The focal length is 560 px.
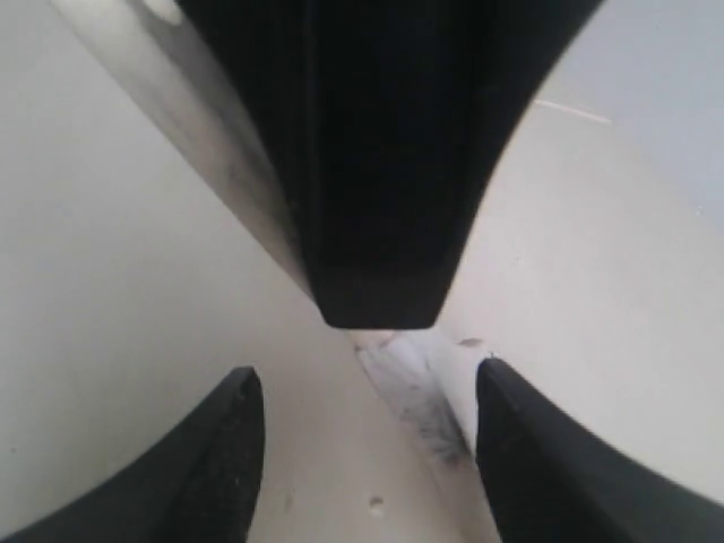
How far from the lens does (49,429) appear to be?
0.561ft

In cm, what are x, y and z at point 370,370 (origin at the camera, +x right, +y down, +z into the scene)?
(0.4, 5.0, 23.1)

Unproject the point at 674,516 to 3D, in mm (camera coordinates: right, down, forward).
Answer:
(36, 31, 65)

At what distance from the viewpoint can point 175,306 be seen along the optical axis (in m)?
0.225

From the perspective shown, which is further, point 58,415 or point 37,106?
point 37,106

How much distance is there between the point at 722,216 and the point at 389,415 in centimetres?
40.3

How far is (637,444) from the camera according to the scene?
249mm

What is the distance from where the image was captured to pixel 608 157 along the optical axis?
542mm

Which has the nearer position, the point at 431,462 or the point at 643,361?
the point at 431,462

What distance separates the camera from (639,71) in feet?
1.980

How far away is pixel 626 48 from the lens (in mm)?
629

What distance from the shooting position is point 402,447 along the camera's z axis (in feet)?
0.677

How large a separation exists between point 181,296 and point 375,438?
97 millimetres

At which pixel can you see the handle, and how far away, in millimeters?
(413, 390), 229 millimeters

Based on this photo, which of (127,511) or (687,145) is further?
(687,145)

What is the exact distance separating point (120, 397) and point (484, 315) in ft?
0.574

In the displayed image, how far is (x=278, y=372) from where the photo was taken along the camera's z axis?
0.706 ft

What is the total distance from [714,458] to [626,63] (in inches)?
19.47
